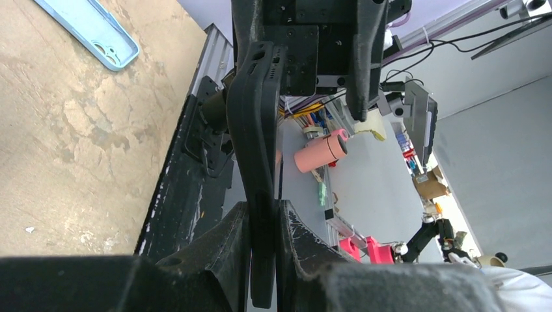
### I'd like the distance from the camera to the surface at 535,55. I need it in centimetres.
247.0

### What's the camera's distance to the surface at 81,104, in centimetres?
32.1

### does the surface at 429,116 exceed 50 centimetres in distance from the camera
Yes

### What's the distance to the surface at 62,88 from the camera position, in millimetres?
310

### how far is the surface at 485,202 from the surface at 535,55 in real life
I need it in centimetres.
138.4

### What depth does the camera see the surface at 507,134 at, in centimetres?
276.8

